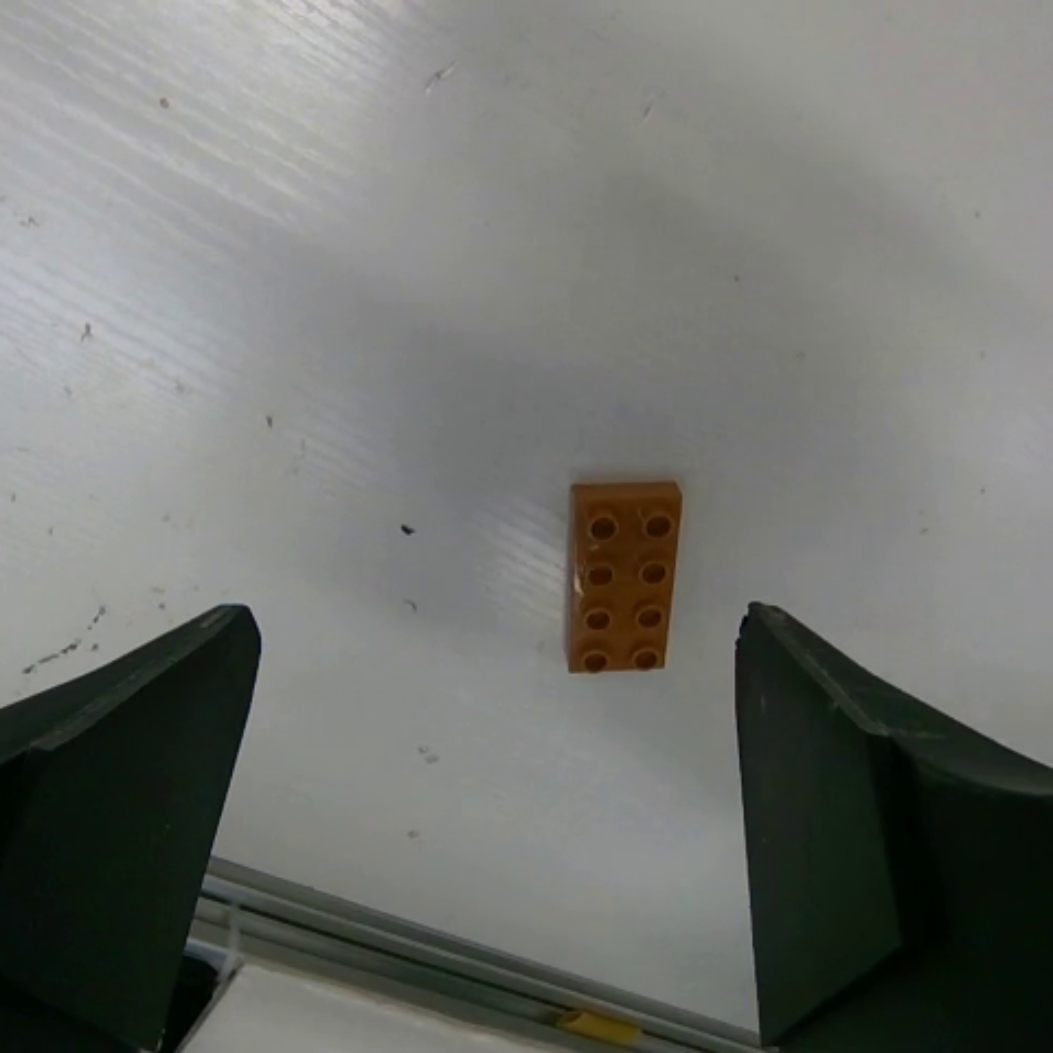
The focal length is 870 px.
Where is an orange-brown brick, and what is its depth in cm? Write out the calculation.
Position in the image: (621, 521)
Edge pixels: (572, 576), (675, 579)
Apparent size = √((675 − 572)² + (579 − 576)²) = 103 px
True size ≈ 3.1 cm
Depth = focal length × true size / apparent size = 870 × 3.1 / 103 = 26.2 cm
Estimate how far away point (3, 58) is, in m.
0.193
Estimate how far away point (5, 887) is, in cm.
8.2
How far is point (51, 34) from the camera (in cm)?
19.1
